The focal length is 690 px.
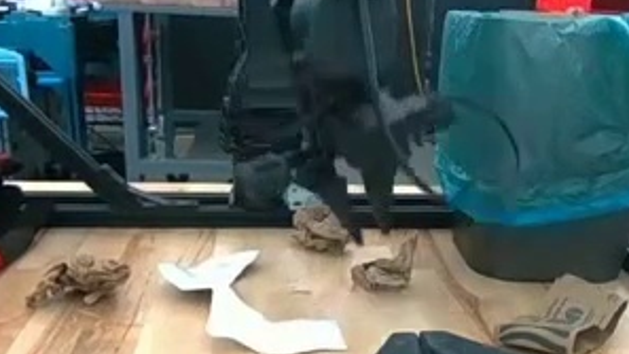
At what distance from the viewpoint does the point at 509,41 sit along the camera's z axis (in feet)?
1.807

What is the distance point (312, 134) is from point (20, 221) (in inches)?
12.66

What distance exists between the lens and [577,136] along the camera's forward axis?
569 mm

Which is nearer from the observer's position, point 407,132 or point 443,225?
point 407,132

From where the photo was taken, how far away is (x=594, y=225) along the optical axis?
605mm

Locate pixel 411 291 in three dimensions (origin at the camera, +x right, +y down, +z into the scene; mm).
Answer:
(87, 102, 600)

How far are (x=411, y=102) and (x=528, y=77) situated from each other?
0.115 m

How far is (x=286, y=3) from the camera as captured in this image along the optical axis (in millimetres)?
521

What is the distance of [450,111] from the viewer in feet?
1.872

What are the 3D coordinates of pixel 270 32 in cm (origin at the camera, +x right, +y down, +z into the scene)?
(-4.4, -14.5, 71.8)

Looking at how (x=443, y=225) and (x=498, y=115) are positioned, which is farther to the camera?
(x=443, y=225)

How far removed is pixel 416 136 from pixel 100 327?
0.931ft

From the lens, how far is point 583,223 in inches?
23.71

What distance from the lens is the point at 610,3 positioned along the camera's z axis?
451.1 centimetres

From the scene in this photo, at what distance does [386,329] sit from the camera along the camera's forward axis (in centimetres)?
53.0

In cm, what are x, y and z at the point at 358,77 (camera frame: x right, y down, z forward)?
(3.1, -6.7, 47.6)

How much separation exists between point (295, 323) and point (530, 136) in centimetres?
24.9

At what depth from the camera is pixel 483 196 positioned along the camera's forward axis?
606 millimetres

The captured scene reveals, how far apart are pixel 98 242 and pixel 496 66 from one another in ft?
1.370

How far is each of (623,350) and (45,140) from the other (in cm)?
58.1
